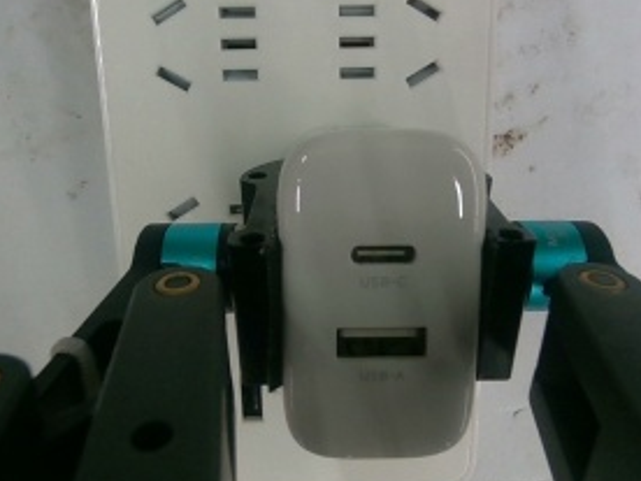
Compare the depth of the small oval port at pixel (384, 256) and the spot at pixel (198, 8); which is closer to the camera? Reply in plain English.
Of the small oval port at pixel (384, 256) and the spot at pixel (198, 8), the shallower in depth is the small oval port at pixel (384, 256).
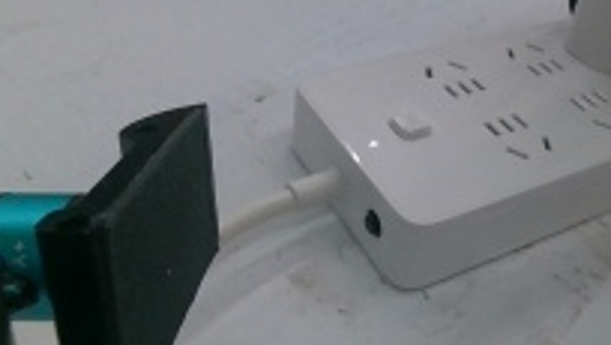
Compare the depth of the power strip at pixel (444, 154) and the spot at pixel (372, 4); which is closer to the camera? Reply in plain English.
Of the power strip at pixel (444, 154) and the spot at pixel (372, 4), the shallower in depth is the power strip at pixel (444, 154).
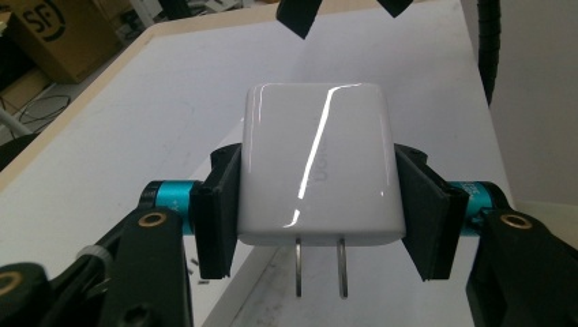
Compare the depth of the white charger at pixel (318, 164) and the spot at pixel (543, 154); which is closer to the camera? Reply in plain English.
Of the white charger at pixel (318, 164) and the spot at pixel (543, 154), the shallower in depth is the white charger at pixel (318, 164).
